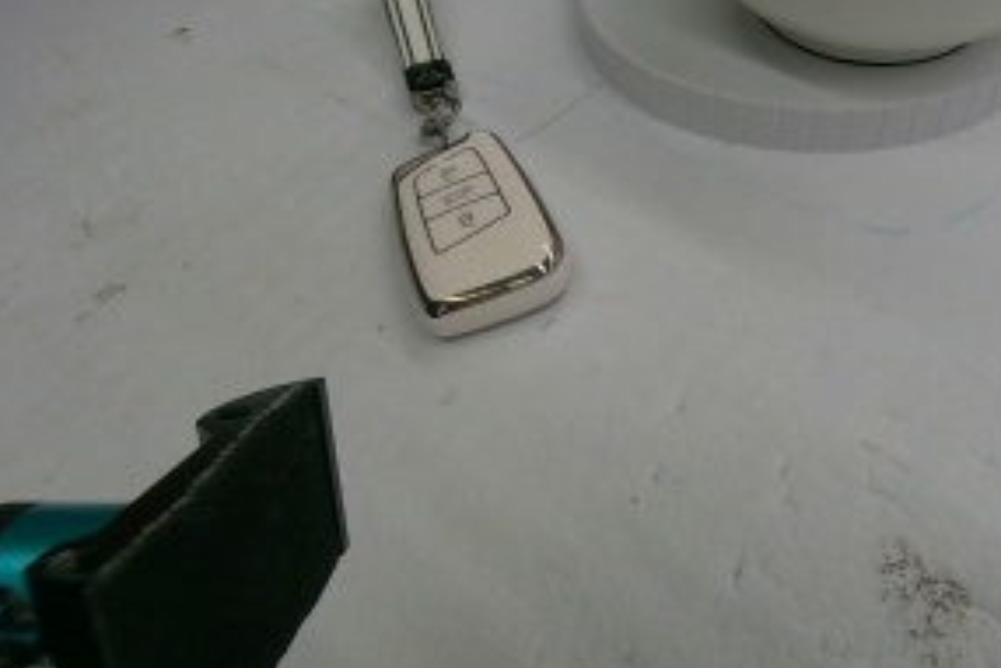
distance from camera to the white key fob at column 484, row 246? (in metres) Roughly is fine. 0.19
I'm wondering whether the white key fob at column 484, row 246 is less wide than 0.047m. Yes.
